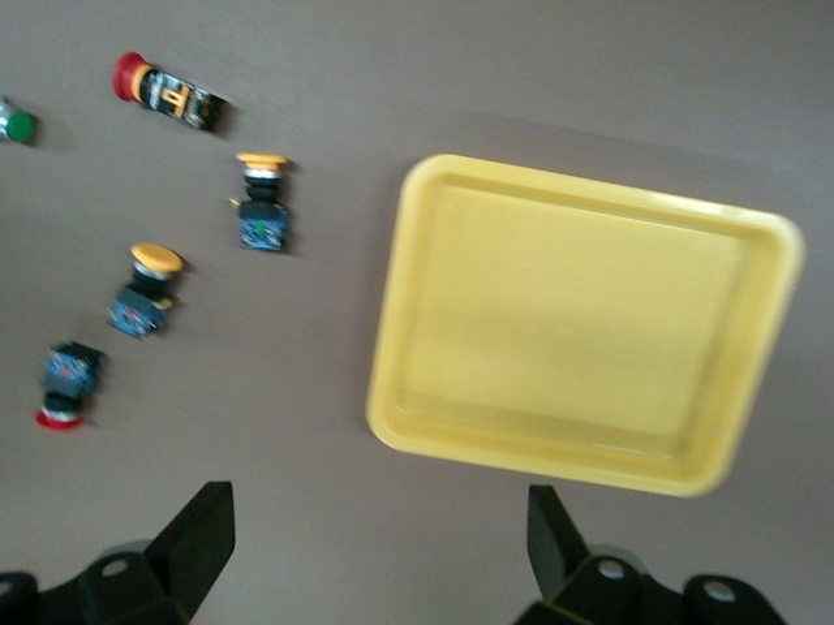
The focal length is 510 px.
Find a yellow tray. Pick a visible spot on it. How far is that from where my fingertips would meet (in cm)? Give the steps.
Where the fingertips would meet: at (387, 497), depth ~ 16.4 cm
Yellow tray: at (577, 328), depth ~ 46.2 cm
Forward = object depth - fingertip depth = 46.2 - 16.4 = 29.8 cm
Right of the fingertips ~ 15.5 cm
Down from the fingertips ~ -4.7 cm
Straight-line distance = sqrt(forward**2 + right**2 + down**2) = sqrt(29.8**2 + 15.5**2 + (-4.7)**2) = 33.9 cm
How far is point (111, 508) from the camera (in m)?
0.524
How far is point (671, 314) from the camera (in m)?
0.456
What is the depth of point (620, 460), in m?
0.484
